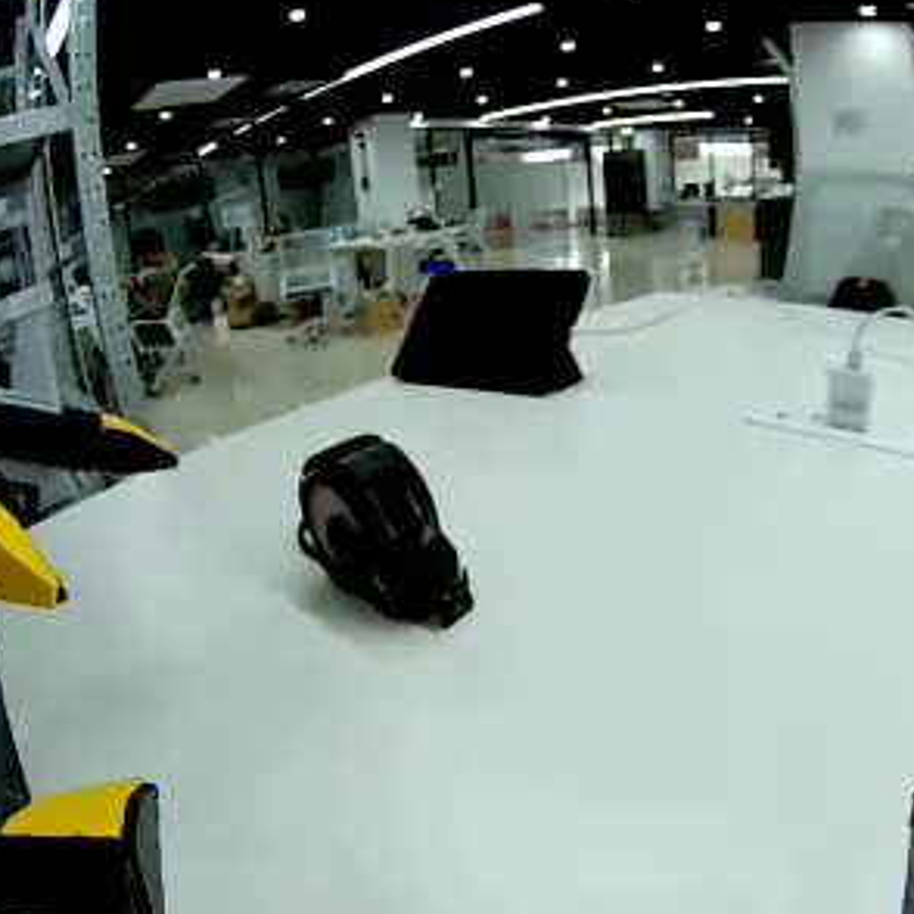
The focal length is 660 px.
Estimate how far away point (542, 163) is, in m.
4.791
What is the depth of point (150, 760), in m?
0.243
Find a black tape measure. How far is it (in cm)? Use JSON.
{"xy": [374, 533], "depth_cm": 32.1}
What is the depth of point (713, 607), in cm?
32.2
